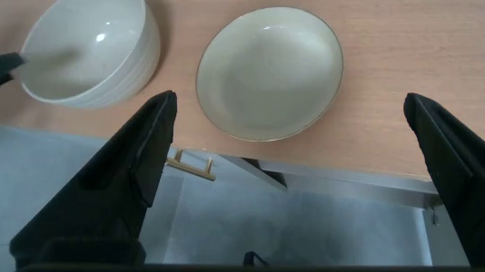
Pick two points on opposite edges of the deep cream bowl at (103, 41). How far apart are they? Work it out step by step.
Real span ≈ 15.0 cm
Endpoints: (21, 83), (153, 17)
Span in pixels = √((153 − 21)² + (83 − 17)²) = 148 px
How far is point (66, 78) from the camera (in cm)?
34.0
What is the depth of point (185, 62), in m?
0.353
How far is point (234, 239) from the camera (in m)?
1.009
